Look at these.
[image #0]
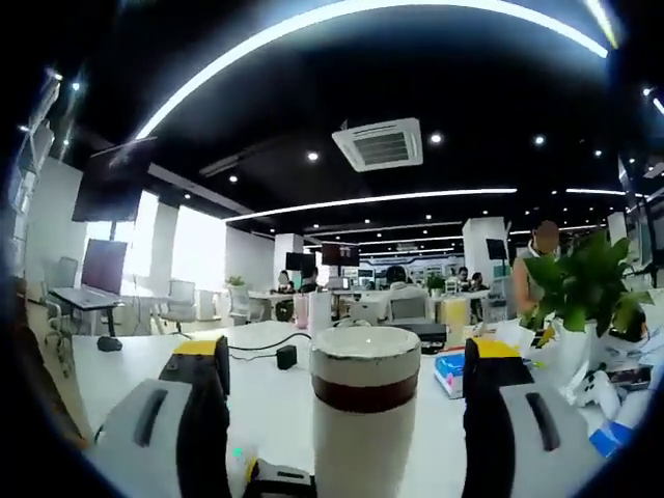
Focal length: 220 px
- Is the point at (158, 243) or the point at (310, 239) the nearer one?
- the point at (158, 243)
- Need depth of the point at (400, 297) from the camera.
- 2.12 m
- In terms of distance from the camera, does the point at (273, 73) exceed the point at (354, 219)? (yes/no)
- no
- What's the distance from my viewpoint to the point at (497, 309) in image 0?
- 0.55 m
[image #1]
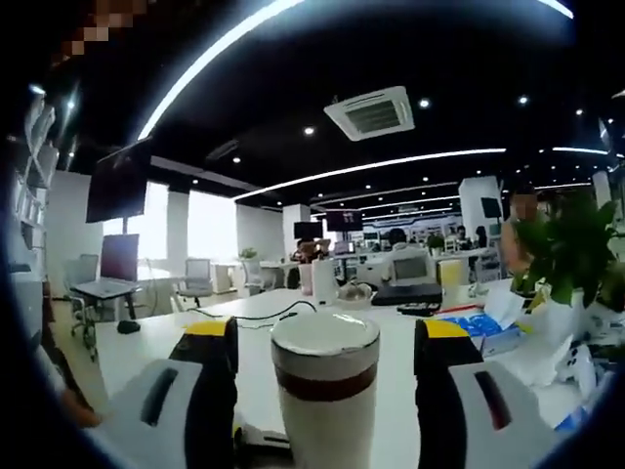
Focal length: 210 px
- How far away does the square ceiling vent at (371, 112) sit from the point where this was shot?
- 2.26 m
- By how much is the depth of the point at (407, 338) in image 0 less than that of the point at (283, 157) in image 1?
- 3.93 m
